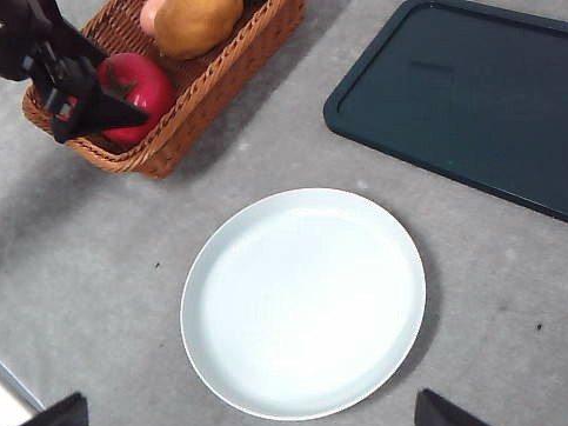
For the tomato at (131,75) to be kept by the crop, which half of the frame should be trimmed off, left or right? right
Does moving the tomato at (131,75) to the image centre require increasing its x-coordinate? yes
